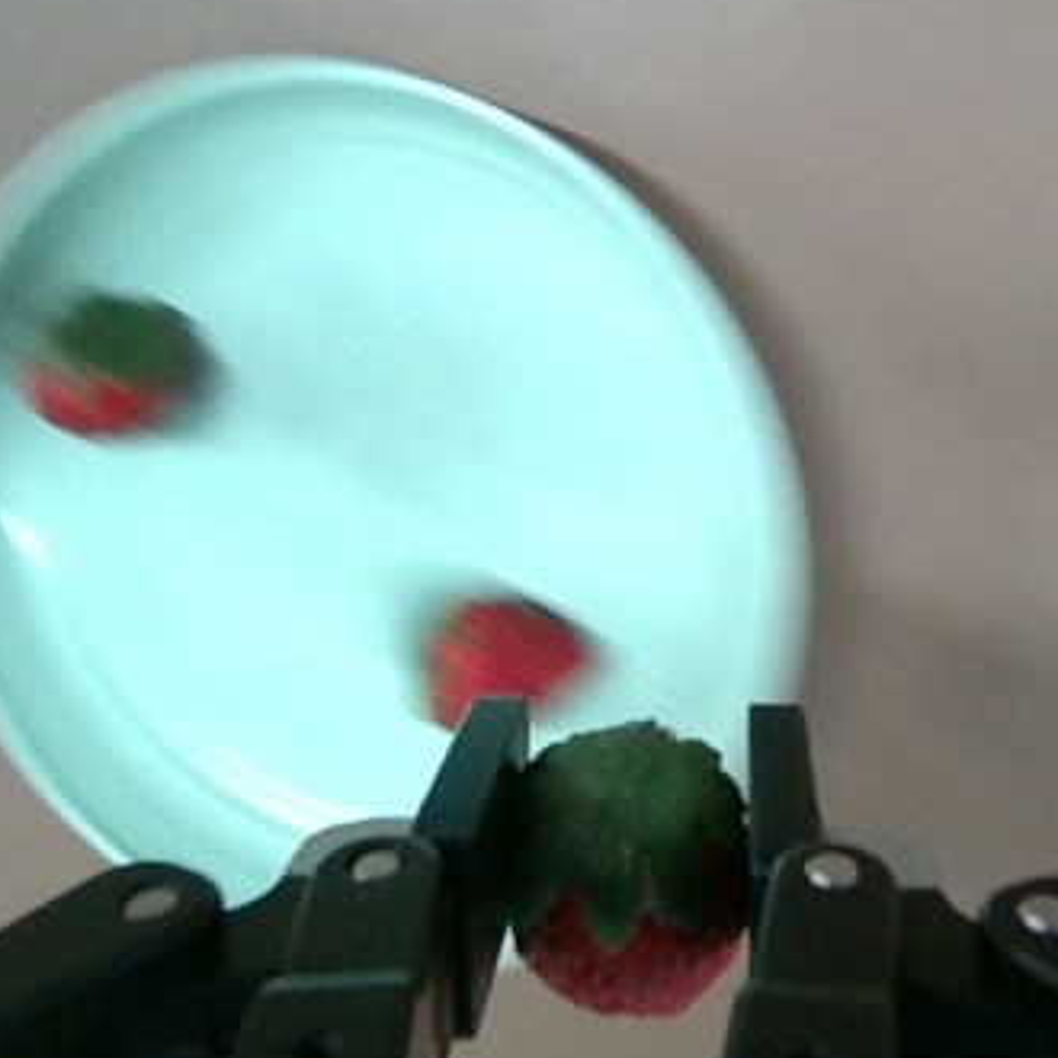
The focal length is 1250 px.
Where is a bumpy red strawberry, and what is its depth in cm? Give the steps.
Position in the image: (113, 367)
Opposite edges: (83, 435), (149, 303)
Apparent span = √((149 - 83)² + (435 - 303)²) = 148 px
Actual span ≈ 3.3 cm
Depth = focal length · actual span / apparent span = 1250 · 3.3 / 148 = 27.9 cm
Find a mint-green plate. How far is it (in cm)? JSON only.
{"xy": [485, 386], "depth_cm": 27.8}
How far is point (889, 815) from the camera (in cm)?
28.2
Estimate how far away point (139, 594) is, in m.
0.301
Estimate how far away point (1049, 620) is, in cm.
26.9
